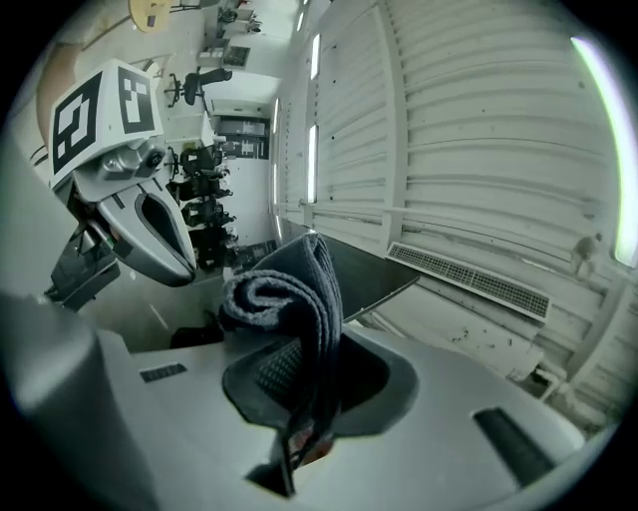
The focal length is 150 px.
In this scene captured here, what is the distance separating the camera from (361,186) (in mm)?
1852

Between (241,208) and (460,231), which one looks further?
(241,208)

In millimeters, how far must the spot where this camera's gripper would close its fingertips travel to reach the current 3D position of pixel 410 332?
1374

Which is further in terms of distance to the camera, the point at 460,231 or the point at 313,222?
the point at 313,222

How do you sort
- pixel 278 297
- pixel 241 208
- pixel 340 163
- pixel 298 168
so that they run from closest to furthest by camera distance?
1. pixel 278 297
2. pixel 340 163
3. pixel 298 168
4. pixel 241 208

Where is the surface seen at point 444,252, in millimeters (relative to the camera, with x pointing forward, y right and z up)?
(1091, 1041, -4)

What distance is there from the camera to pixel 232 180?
506.6 centimetres

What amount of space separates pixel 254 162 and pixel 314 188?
4858 millimetres

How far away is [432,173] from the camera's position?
106.8cm

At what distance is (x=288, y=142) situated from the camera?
158.31 inches

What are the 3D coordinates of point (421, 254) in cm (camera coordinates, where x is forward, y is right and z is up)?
(107.9, 78.5, -1.9)

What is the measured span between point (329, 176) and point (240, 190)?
14.838 ft

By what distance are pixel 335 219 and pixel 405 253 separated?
4.838 ft

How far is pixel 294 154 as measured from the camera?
12.063 ft

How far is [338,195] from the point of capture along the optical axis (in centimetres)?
230.3

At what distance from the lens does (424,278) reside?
1033 mm

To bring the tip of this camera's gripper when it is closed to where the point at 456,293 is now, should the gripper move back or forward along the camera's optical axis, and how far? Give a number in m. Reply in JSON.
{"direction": "forward", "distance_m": 0.709}

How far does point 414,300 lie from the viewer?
3.471ft

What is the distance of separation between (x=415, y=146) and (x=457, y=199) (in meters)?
0.642

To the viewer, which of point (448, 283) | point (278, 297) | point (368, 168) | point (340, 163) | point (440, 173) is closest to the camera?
point (278, 297)

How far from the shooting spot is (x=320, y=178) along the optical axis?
2.693 meters

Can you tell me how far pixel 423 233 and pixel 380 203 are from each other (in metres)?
0.612

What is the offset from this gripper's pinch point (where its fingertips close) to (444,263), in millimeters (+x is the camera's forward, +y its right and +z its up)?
(809, 882, -36)

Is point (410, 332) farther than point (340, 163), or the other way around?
point (340, 163)

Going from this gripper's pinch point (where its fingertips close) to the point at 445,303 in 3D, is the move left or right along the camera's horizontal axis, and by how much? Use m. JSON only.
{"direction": "right", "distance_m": 0.850}

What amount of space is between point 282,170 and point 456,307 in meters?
5.271

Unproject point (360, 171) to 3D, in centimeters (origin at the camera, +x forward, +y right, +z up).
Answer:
(181.8, 49.6, 105.6)
